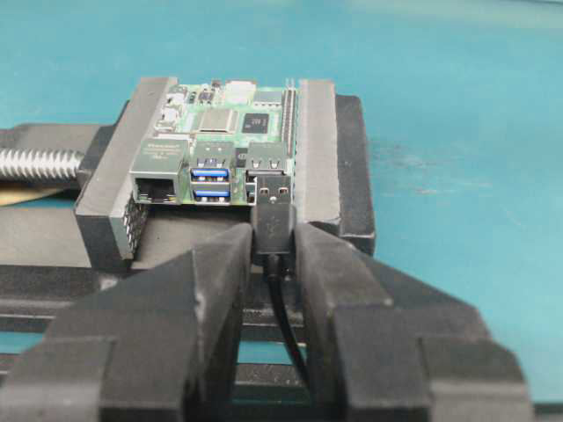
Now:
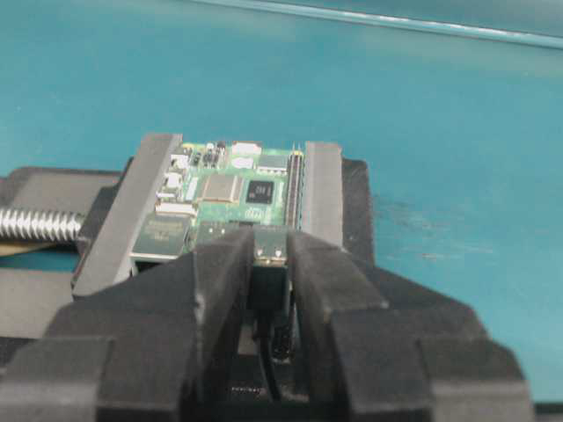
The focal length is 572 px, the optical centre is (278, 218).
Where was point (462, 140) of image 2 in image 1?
[455, 87]
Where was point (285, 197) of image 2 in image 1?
[280, 127]
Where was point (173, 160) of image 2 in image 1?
[169, 98]
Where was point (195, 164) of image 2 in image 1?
[191, 102]
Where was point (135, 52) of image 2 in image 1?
[128, 18]
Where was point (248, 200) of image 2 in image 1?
[244, 130]
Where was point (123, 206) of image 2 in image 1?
[122, 139]
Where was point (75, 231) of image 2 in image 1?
[75, 168]
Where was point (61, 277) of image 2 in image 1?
[64, 213]
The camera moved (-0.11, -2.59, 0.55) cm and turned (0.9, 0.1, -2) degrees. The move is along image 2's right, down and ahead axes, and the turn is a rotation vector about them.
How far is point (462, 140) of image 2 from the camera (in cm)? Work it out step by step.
Same point in image 1: (455, 87)
Lens distortion: small
Corrected for the turn = (455, 87) rotated by (-0.9, -0.1, 2) degrees = (458, 103)
Parallax in y = 103 - 140 = -37 px
Pixels from centre = 103 - 218 = -115 px
Depth = (focal length * move down - pixels from centre * move ahead) / parallax = (572 * (-2.59) - (-115) * 0.55) / (-37) = (-1481.48 - (-63.25)) / (-37) = -1418.23 / (-37) = 38.3 cm
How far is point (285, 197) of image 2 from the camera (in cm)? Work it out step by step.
Same point in image 1: (280, 127)
Lens distortion: small
Corrected for the turn = (280, 127) rotated by (-0.9, -0.1, 2) degrees = (282, 136)
Parallax in y = 136 - 197 = -61 px
Pixels from centre = 136 - 218 = -82 px
Depth = (focal length * move down - pixels from centre * move ahead) / parallax = (572 * (-2.59) - (-82) * 0.55) / (-61) = (-1481.48 - (-45.1)) / (-61) = -1436.38 / (-61) = 23.5 cm
